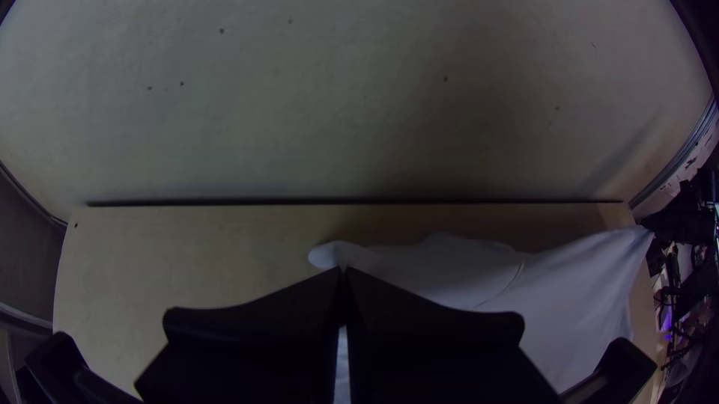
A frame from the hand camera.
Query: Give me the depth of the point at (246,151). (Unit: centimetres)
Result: ~21.9cm
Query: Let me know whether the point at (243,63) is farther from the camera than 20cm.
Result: No
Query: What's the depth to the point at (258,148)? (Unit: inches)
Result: ~8.6in
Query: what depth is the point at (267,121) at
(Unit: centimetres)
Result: ~19.4cm
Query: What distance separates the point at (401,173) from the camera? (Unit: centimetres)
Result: ~26.6cm
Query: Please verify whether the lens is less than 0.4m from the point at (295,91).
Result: Yes
